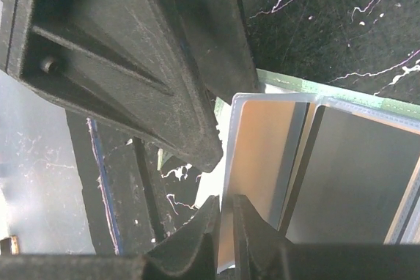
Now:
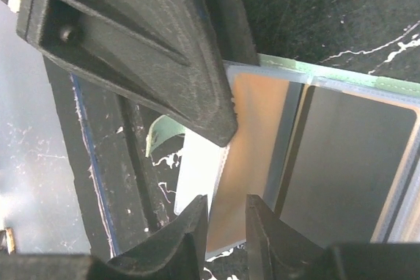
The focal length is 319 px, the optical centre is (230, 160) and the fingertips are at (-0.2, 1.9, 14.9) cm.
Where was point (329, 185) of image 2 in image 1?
[338, 201]
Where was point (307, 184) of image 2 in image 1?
[316, 199]
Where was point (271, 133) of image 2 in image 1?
[278, 150]
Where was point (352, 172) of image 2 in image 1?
[361, 190]
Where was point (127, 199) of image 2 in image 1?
[135, 210]
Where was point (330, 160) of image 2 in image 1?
[339, 178]
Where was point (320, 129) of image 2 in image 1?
[328, 146]
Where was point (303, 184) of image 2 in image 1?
[311, 199]
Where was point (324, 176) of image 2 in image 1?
[333, 192]
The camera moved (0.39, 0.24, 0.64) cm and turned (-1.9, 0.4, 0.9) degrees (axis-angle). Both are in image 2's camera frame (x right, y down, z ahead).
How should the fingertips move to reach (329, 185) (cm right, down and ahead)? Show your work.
Match in image 1: (338, 201)
Lens distortion: small
Without the rotation = (338, 201) rotated by (1.9, -0.4, -0.9) degrees = (336, 189)
Parallax in x = 336 - 329 = 7 px, too small to triangulate
Depth: about 14.4 cm
Right of the camera = (x - centre x) * depth / focal length = (329 - 230) * 14.4 / 319 = 4.5 cm
Down from the camera = (y - centre y) * depth / focal length = (185 - 160) * 14.4 / 319 = 1.1 cm
Offset = (right, down, depth) - fingertips = (4.5, 1.1, 14.4) - (-0.2, 1.9, 14.9) = (4.7, -0.8, -0.5) cm
Between the fingers? maybe
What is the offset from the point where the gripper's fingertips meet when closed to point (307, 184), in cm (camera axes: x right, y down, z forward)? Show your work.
Match in image 1: (316, 199)
Lens distortion: small
Without the rotation = (316, 199) rotated by (1.9, -0.4, -0.9) degrees = (314, 187)
Parallax in x = 314 - 307 = 7 px, too small to triangulate
Depth: about 15.3 cm
Right of the camera = (x - centre x) * depth / focal length = (307 - 230) * 15.3 / 319 = 3.7 cm
Down from the camera = (y - centre y) * depth / focal length = (184 - 160) * 15.3 / 319 = 1.2 cm
Offset = (right, down, depth) - fingertips = (3.7, 1.2, 15.3) - (-0.2, 1.9, 14.9) = (3.9, -0.7, 0.4) cm
Between the fingers? maybe
